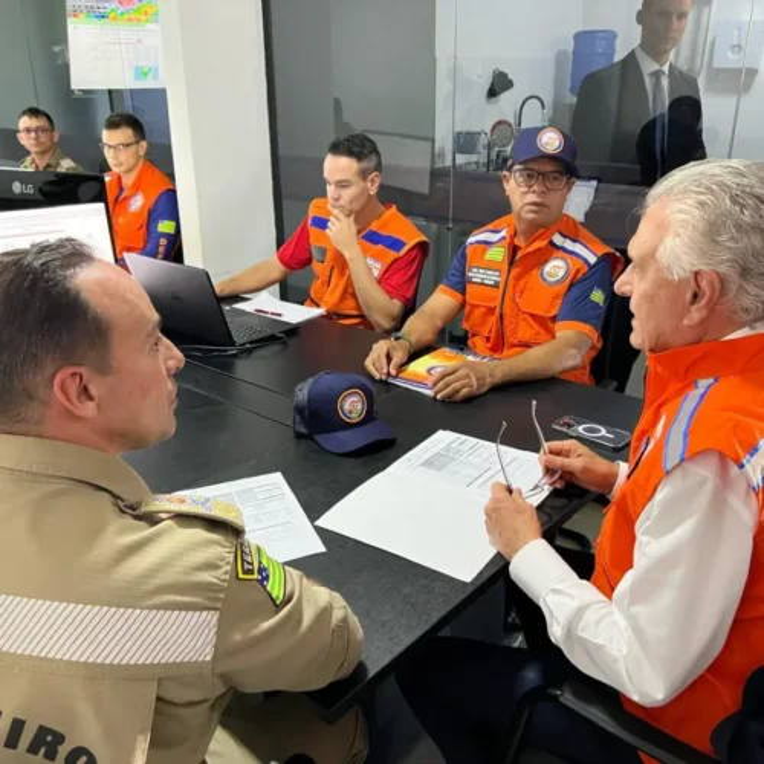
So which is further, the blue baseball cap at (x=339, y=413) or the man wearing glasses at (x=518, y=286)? the man wearing glasses
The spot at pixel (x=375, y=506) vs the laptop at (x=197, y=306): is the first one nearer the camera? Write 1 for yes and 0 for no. 1
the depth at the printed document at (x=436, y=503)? approximately 6.4 feet
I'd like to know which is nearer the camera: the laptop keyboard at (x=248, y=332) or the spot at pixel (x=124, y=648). the spot at pixel (x=124, y=648)
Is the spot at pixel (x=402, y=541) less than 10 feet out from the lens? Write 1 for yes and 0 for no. 1
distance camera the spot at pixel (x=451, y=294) approximately 9.4 feet
